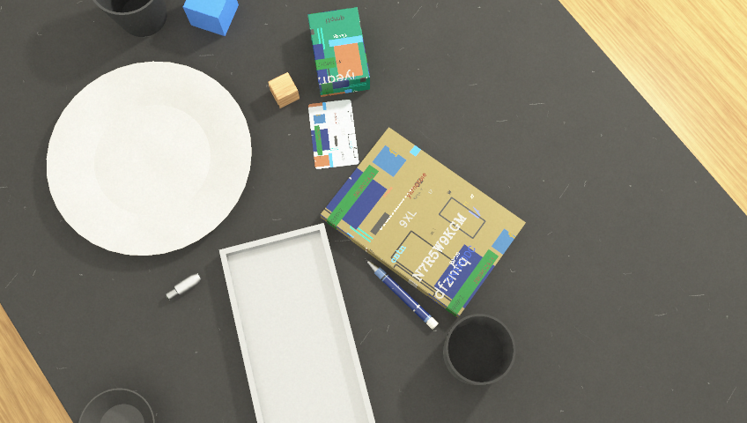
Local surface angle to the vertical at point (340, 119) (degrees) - 90 degrees
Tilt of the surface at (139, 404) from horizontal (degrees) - 52 degrees
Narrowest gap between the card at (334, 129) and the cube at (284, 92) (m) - 0.014 m
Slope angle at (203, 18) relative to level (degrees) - 90 degrees
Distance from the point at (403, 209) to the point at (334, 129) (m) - 0.137 m
